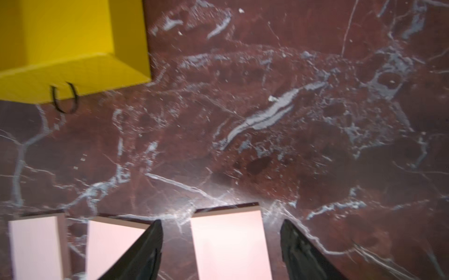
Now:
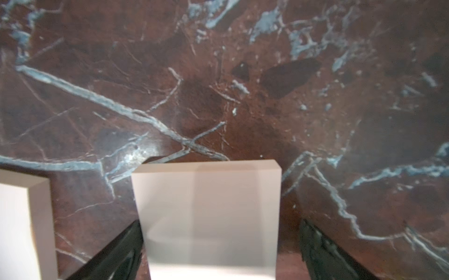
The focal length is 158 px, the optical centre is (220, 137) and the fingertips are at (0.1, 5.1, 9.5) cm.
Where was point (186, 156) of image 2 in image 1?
[216, 207]
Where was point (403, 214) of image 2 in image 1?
[347, 235]
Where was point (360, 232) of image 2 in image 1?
[324, 249]
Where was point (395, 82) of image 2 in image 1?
[310, 161]
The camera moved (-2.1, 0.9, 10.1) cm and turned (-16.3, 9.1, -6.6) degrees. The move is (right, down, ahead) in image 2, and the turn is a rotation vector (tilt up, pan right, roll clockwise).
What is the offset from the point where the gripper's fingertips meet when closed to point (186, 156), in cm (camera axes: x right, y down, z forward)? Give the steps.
Match in image 1: (216, 207)
Lens distortion: small
Corrected for the turn = (216, 207) rotated by (16.3, -9.1, 6.6) degrees = (187, 157)
Shift in x = 187 - 186 = 1 px, too small to triangulate
Estimated depth: about 9.0 cm
Right of the camera = (x - centre x) * depth / focal length = (186 - 220) * 9.0 / 158 = -1.9 cm
Down from the camera = (y - centre y) * depth / focal length = (156 - 137) * 9.0 / 158 = 1.1 cm
From the fingertips = (right, down, depth) - fingertips = (-1.9, 1.1, 9.0) - (0.1, 5.1, 9.5) = (-2.0, -4.0, -0.5) cm
Between the fingers? no
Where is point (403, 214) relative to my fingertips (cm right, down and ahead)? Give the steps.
Match in image 1: (347, 235)
Lens distortion: small
Corrected for the turn = (347, 235) rotated by (16.3, -9.1, 6.6) degrees = (291, 184)
Shift in x = 291 - 403 = -112 px
Pixels from centre = 291 - 220 = 71 px
Depth = (focal length * move right - pixels from centre * move ahead) / shift = (158 * (-2.1) - 71 * 10.1) / (-112) = (-331.8 - 717.1) / (-112) = -1048.9 / (-112) = 9.4 cm
Right of the camera: about 10.9 cm
Down from the camera: about 4.3 cm
From the fingertips = (right, down, depth) - fingertips = (10.9, 4.3, 9.4) - (0.1, 5.1, 9.5) = (10.8, -0.8, -0.1) cm
Between the fingers? no
